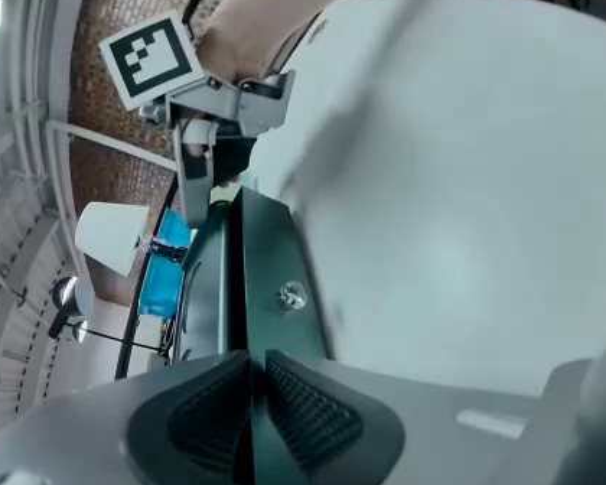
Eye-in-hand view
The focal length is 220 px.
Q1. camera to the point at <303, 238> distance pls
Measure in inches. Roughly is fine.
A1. The distance between the camera and the point at <303, 238> comes out to 9in.

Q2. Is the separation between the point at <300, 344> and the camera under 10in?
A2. Yep.

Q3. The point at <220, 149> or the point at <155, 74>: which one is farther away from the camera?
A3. Looking at the point at <220, 149> and the point at <155, 74>, the one further back is the point at <220, 149>.

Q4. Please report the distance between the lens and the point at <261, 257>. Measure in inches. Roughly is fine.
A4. From the lens, the point at <261, 257> is about 6in away.

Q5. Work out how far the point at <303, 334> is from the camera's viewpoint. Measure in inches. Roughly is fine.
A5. The depth of the point at <303, 334> is 6in.

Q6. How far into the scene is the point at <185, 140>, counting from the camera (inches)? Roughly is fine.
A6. As far as I can tell, the point at <185, 140> is 6in from the camera.

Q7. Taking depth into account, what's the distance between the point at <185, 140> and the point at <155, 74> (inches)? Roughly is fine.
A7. Measured in 3D, the distance from the point at <185, 140> to the point at <155, 74> is 2in.

